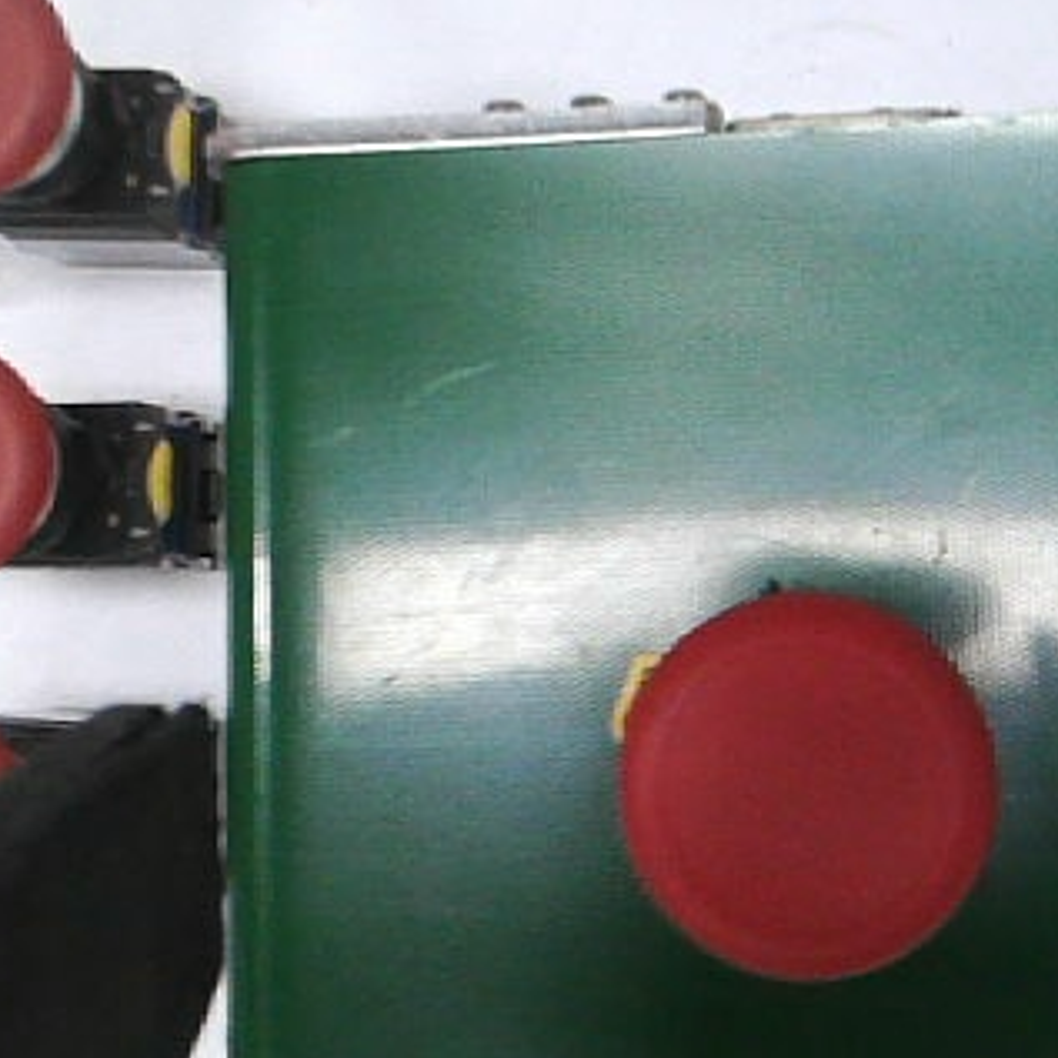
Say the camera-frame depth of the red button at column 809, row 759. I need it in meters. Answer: 0.171
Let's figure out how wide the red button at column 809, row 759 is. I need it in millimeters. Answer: 39
